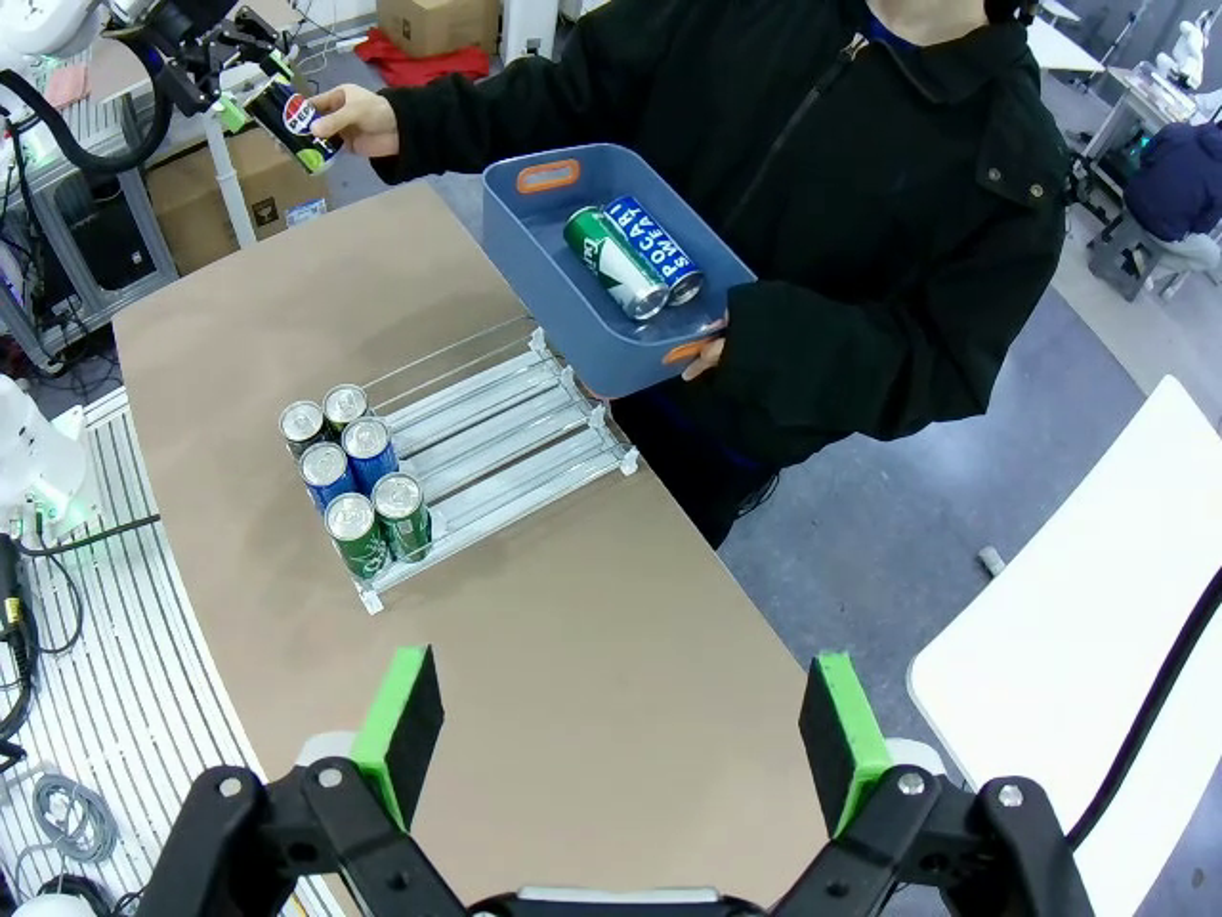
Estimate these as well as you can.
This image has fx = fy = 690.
Prompt: Must the blue can at x=329, y=478 go left or right to be in the horizontal centre of the picture?
Response: Right.

Prompt: In terms of width, is the green can at x=405, y=520 smaller than 2 centimetres? Write 1 for yes and 0 for no.
Response: 0

Prompt: To get the green can at x=405, y=520 to the horizontal middle of the wrist-camera image, which way does it need to be moved sideways?
Response: Right.

